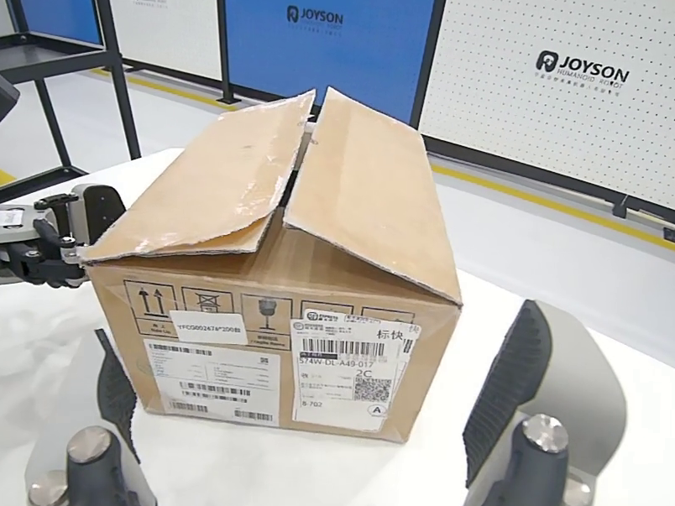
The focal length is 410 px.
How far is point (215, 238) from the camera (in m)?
0.250
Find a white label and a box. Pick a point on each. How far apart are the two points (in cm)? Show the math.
White label: at (206, 382), depth ≈ 32.3 cm
Box: at (259, 289), depth ≈ 25.6 cm
Difference in the image plane ≈ 8.8 cm
Depth difference = 32.3 - 25.6 = 6.7 cm
Total distance = sqrt(difference in the image plane^2 + depth difference^2) = sqrt(8.8^2 + 6.7^2) = 11.1 cm
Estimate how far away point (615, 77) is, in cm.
177.8
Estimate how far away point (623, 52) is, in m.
1.712
